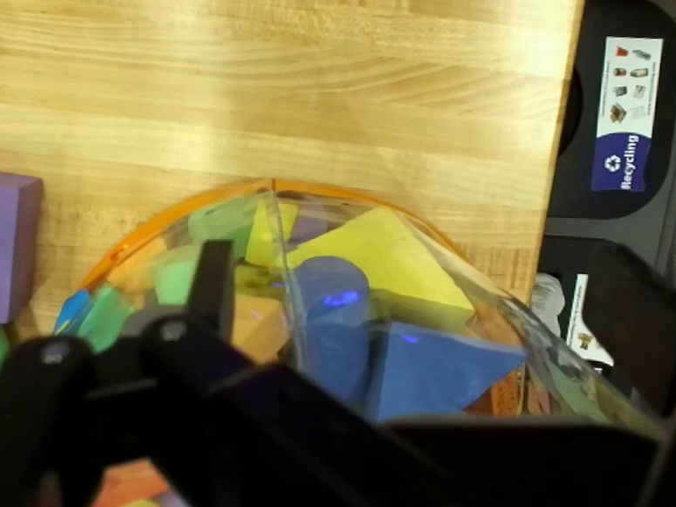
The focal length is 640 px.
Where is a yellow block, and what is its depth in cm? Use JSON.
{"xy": [386, 258], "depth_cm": 32.6}
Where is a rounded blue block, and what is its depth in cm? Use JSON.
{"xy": [334, 310], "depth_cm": 29.9}
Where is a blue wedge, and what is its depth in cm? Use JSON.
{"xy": [441, 373], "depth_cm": 30.9}
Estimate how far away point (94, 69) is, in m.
0.371
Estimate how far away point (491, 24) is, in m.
0.383
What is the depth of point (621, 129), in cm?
91.2
